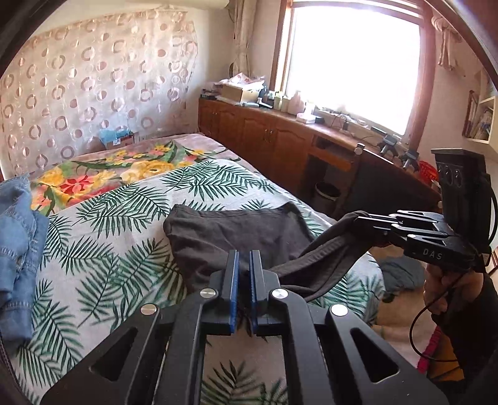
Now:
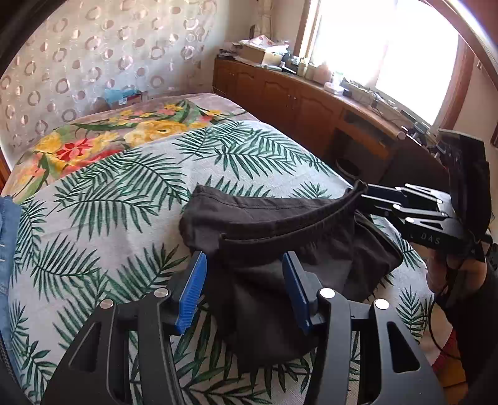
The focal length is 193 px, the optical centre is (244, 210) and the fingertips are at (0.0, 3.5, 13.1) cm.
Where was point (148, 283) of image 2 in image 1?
[143, 258]
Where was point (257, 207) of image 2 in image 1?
[213, 216]
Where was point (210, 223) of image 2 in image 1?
[181, 224]
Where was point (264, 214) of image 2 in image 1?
[217, 220]
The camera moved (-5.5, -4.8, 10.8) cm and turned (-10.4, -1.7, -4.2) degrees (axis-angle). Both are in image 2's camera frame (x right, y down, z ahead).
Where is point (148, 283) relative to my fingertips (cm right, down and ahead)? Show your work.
Match in image 1: (143, 258)
Lens distortion: noticeable, but triangulation still works here
Without the rotation = (143, 258) rotated by (10.4, 1.7, 4.2) degrees = (151, 215)
Parallax in y = 215 - 283 = -68 px
Pixels from centre = 215 - 210 = 5 px
Depth = (focal length * move down - pixels from centre * move ahead) / parallax = (193 * (-4.8) - 5 * 10.8) / (-68) = (-926.4 - 54) / (-68) = -980.4 / (-68) = 14.4 cm
Right of the camera ≈ -8.4 cm
Down from the camera ≈ 6.3 cm
Offset = (right, down, depth) - fingertips = (-8.4, 6.3, 14.4) - (0.0, 3.5, 13.1) = (-8.4, 2.8, 1.3) cm
Between the fingers? no
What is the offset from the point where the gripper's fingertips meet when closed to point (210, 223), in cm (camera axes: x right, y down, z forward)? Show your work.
Match in image 1: (181, 224)
Lens distortion: small
Without the rotation = (181, 224) rotated by (10.4, 1.7, 4.2) degrees = (187, 184)
Parallax in y = 184 - 223 = -39 px
Pixels from centre = 184 - 210 = -26 px
Depth = (focal length * move down - pixels from centre * move ahead) / parallax = (193 * (-4.8) - (-26) * 10.8) / (-39) = (-926.4 - (-280.8)) / (-39) = -645.6 / (-39) = 16.6 cm
Right of the camera = (x - centre x) * depth / focal length = (210 - 244) * 16.6 / 193 = -2.9 cm
Down from the camera = (y - centre y) * depth / focal length = (223 - 210) * 16.6 / 193 = 1.1 cm
Offset = (right, down, depth) - fingertips = (-2.9, 1.1, 16.6) - (0.0, 3.5, 13.1) = (-2.9, -2.4, 3.5) cm
Between the fingers? no
